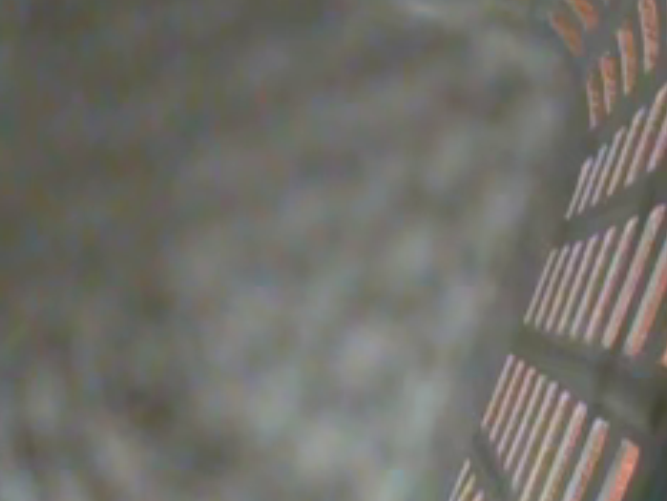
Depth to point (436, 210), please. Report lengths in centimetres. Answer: I'd say 28.7 cm.
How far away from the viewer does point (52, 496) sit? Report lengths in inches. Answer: Roughly 11.8 in.
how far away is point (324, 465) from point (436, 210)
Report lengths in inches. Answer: I'd say 3.4 in.
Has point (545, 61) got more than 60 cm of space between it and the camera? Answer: No
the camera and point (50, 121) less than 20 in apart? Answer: Yes
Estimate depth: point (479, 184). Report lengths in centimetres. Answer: I'd say 28.6 cm.
